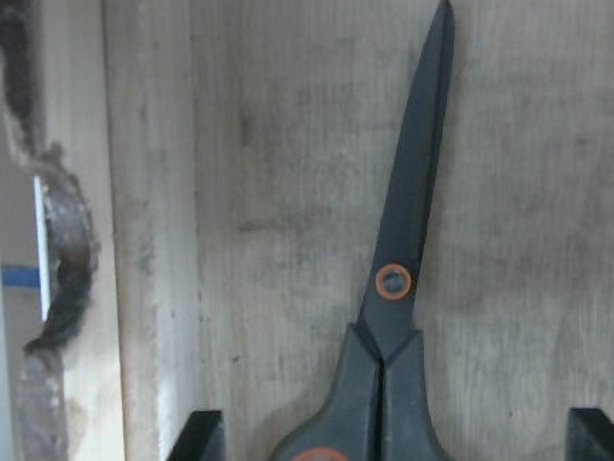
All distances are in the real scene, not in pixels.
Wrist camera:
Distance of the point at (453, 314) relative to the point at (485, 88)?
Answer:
6.6 centimeters
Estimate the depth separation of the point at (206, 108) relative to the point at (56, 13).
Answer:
6.0 centimeters
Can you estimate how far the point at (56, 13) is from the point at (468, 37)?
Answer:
10.7 centimeters
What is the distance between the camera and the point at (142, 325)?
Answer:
17.1 centimeters
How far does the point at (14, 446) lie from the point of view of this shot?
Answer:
18.8 centimeters
